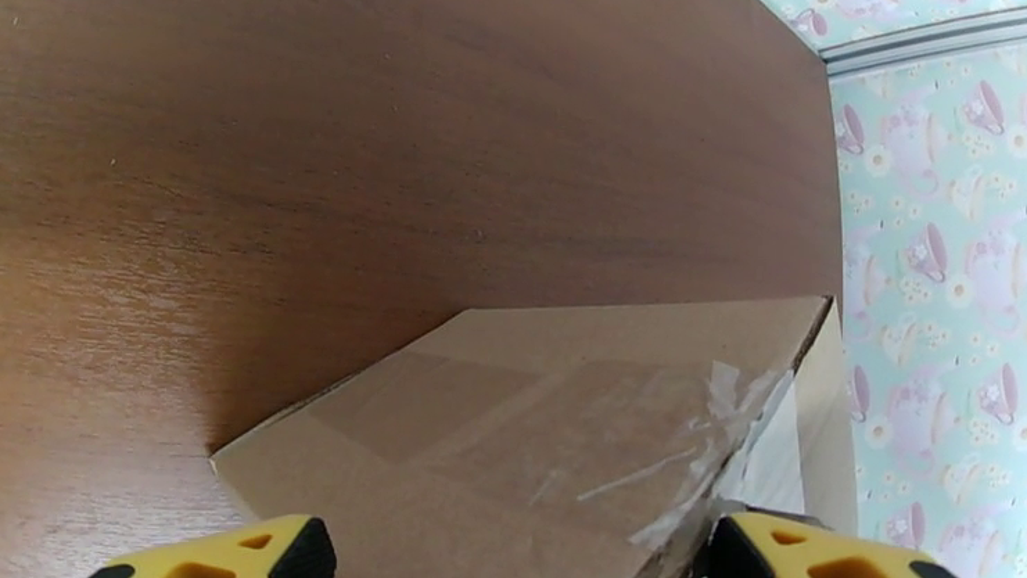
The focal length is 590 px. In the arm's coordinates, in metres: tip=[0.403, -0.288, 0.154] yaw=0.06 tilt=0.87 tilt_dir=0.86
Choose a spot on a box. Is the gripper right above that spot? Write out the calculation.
Box: at (513, 478)
Going straight down, the gripper lands at: (539, 537)
Offset right in the image ≈ 0.010 m, ignoring height (the point only appears left of the landing spot because of the viewpoint)
Offset up in the image ≈ 0.004 m
Image right, in the arm's axes = (cos(yaw), sin(yaw)) = (cos(0.06), sin(0.06)) = (0.998, 0.060)
Image up, in the arm's axes = (-sin(yaw), cos(yaw)) = (-0.060, 0.998)
Move = offset right * image right + offset up * image up = 0.010 * (0.998, 0.060) + 0.004 * (-0.060, 0.998) = (0.010, 0.005) m
Target = tip + move = (0.403, -0.288) + (0.010, 0.005) = (0.413, -0.283) m
Length of the move = sqrt(0.010^2 + 0.005^2) = 0.011 m
Lined up (within 0.02 m)? 0.011 < 0.02, so yes
